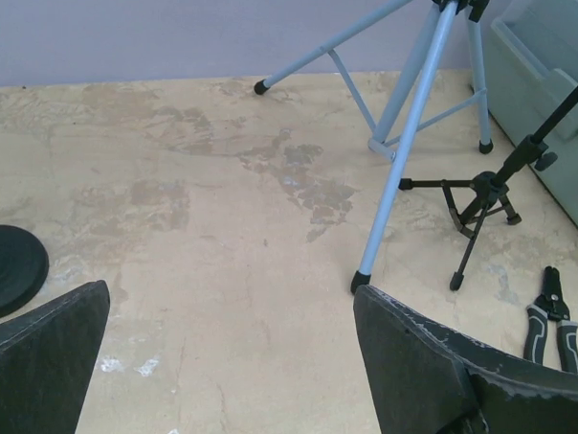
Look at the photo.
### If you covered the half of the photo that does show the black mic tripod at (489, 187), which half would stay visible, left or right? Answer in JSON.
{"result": "left"}

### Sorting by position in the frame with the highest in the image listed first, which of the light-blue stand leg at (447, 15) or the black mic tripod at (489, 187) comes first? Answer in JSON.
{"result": "the light-blue stand leg"}

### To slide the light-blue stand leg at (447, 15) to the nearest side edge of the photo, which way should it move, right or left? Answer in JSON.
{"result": "right"}

